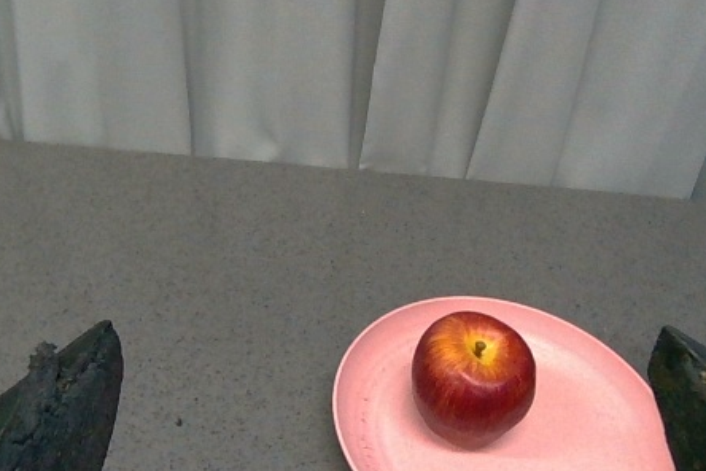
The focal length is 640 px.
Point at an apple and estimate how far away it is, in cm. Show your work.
Pixel: (473, 363)
Edge pixels: (425, 331), (516, 422)
Size in the image = sqrt((516 - 425)**2 + (422 - 331)**2) = 129 px
Physical size ~ 7.8 cm
Depth = focal length * physical size / size in the image = 640 * 7.8 / 129 = 38.7 cm
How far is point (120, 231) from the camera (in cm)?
62.5
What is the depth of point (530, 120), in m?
0.696
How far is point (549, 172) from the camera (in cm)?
73.4
